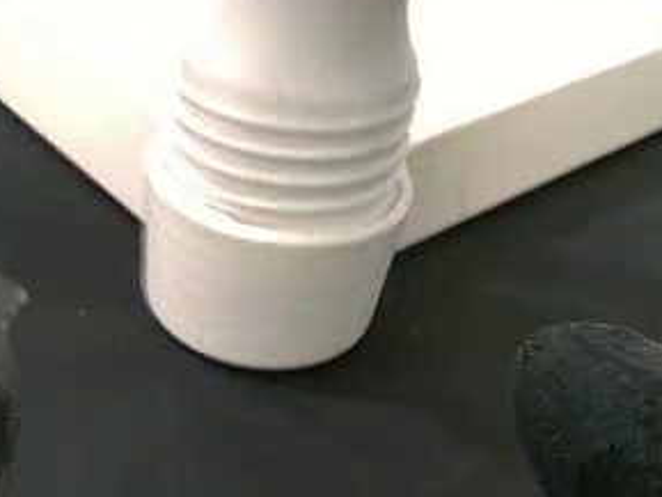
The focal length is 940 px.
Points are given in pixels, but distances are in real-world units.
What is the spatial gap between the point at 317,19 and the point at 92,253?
0.287 feet

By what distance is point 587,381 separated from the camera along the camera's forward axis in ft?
0.296

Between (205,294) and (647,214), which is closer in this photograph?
(205,294)

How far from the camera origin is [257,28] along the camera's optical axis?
161 mm

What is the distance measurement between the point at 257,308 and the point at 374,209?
0.099 feet

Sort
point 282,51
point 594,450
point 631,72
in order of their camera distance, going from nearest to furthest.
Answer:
point 594,450
point 282,51
point 631,72

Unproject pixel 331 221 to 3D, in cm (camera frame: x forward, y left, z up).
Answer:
(18.0, 0.1, 0.5)

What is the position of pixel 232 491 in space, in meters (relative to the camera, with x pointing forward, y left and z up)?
(0.169, 0.018, -0.045)

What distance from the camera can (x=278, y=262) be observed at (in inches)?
7.11

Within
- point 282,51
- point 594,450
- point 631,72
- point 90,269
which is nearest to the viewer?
point 594,450

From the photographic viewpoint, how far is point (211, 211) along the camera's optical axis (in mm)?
180

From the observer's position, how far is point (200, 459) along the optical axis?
173 mm

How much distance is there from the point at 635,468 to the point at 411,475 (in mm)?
106

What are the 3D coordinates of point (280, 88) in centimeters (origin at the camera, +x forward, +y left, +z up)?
(16.4, 0.9, 2.8)

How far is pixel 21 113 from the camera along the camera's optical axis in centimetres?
25.8

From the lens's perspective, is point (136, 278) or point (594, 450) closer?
point (594, 450)

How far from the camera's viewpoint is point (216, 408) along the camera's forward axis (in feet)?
0.600

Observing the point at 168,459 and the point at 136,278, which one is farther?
the point at 136,278

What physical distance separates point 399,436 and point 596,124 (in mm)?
132

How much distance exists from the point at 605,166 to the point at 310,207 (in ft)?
0.496

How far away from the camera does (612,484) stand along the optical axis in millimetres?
82

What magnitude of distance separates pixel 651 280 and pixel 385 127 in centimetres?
11.3

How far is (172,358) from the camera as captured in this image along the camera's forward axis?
0.629 ft
